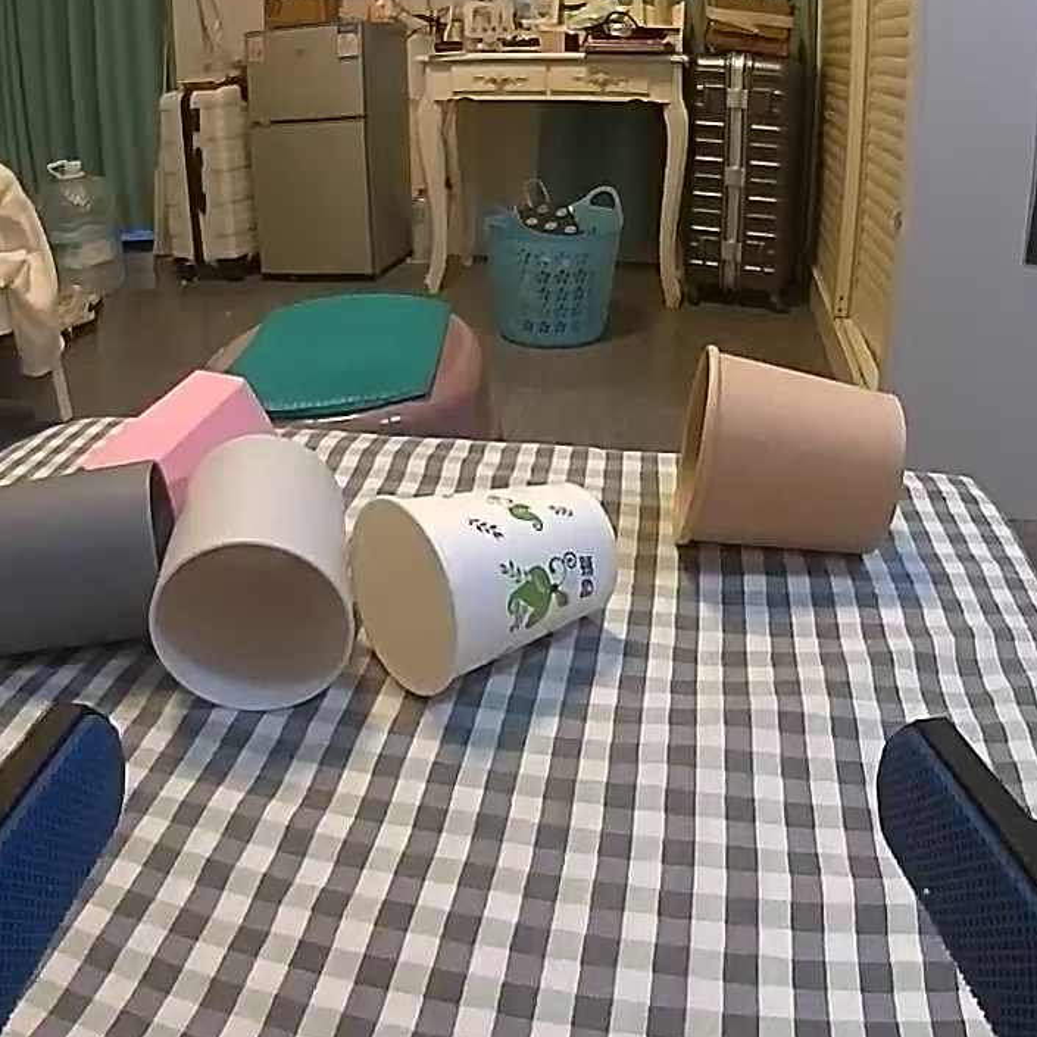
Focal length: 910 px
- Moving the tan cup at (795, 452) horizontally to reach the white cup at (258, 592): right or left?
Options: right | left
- left
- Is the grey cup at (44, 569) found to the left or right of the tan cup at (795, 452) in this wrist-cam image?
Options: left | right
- left
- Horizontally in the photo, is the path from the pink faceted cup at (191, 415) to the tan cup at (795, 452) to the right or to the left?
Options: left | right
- right
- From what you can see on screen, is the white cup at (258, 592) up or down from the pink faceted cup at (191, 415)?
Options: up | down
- down
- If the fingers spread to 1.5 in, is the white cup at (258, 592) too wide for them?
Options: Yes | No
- Yes
